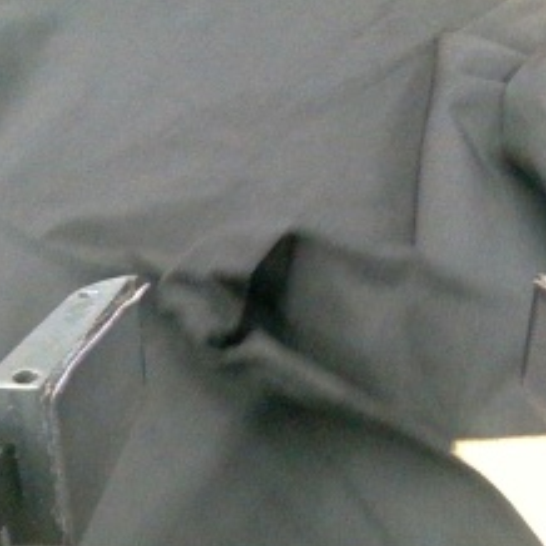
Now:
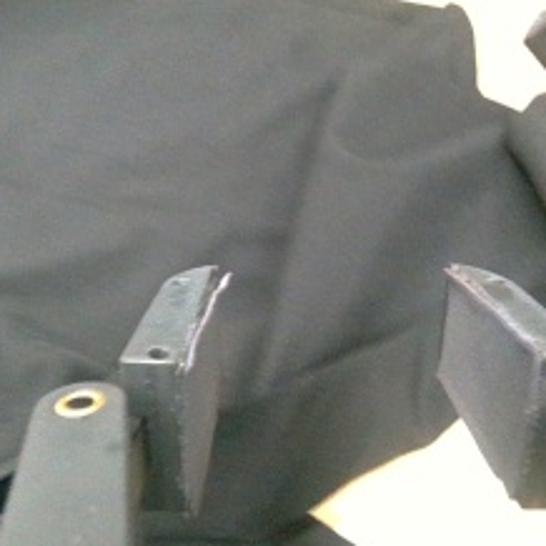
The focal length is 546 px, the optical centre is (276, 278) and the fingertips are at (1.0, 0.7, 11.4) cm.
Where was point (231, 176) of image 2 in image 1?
[325, 132]
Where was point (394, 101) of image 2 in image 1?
[492, 73]
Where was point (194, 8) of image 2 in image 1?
out of view
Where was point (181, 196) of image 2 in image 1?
[275, 148]
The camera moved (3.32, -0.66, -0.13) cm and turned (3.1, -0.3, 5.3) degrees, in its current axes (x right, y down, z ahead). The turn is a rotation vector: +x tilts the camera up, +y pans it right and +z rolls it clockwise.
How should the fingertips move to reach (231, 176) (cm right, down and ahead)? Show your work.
Same point in image 1: (325, 132)
Lens distortion: small
With the camera's turn undone = (325, 132) rotated by (-3.1, 0.3, -5.3) degrees = (315, 159)
Shift in x = 315 - 231 = 84 px
Pixels from centre = 315 - 276 = 39 px
Depth = (focal length * move right - pixels from centre * move ahead) / shift = (546 * 3.32 - 39 * (-0.13)) / 84 = (1812.72 - (-5.07)) / 84 = 1817.79 / 84 = 21.6 cm
Right of the camera = (x - centre x) * depth / focal length = (231 - 276) * 21.6 / 546 = -1.8 cm
Down from the camera = (y - centre y) * depth / focal length = (176 - 278) * 21.6 / 546 = -4.0 cm
Offset = (right, down, depth) - fingertips = (-1.8, -4.0, 21.6) - (1.0, 0.7, 11.4) = (-2.8, -4.7, 10.2) cm
Would closing now pinch that exact spot? no
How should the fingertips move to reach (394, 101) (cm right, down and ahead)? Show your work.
Same point in image 1: (492, 73)
Lens distortion: small
With the camera's turn undone = (492, 73) rotated by (-3.1, 0.3, -5.3) degrees = (473, 87)
Shift in x = 473 - 394 = 79 px
Pixels from centre = 473 - 276 = 197 px
Depth = (focal length * move right - pixels from centre * move ahead) / shift = (546 * 3.32 - 197 * (-0.13)) / 79 = (1812.72 - (-25.61)) / 79 = 1838.33 / 79 = 23.3 cm
Right of the camera = (x - centre x) * depth / focal length = (394 - 276) * 23.3 / 546 = 5.0 cm
Down from the camera = (y - centre y) * depth / focal length = (101 - 278) * 23.3 / 546 = -7.6 cm
Offset = (right, down, depth) - fingertips = (5.0, -7.6, 23.3) - (1.0, 0.7, 11.4) = (4.0, -8.3, 11.9) cm
Would closing now pinch that exact spot? no
